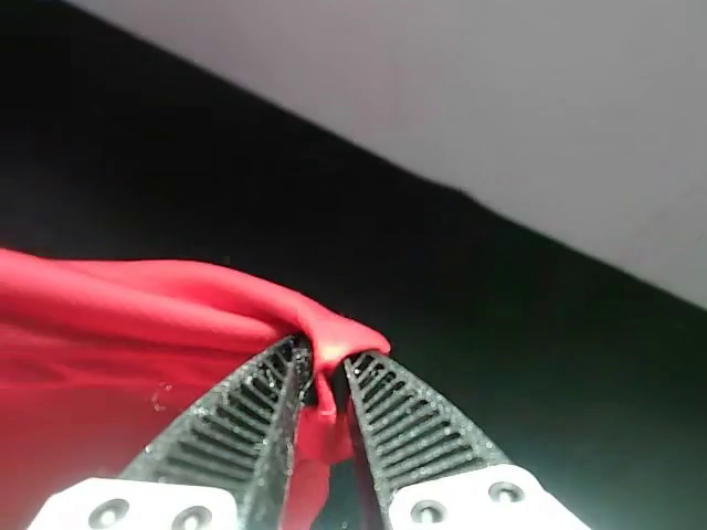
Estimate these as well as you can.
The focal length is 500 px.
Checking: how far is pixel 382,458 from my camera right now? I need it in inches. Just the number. 3.5
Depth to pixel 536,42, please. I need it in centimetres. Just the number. 26.1
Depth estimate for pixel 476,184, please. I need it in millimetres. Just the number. 351
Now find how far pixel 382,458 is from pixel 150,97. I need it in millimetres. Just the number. 290
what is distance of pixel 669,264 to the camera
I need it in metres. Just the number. 0.370
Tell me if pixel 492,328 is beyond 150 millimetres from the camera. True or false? true
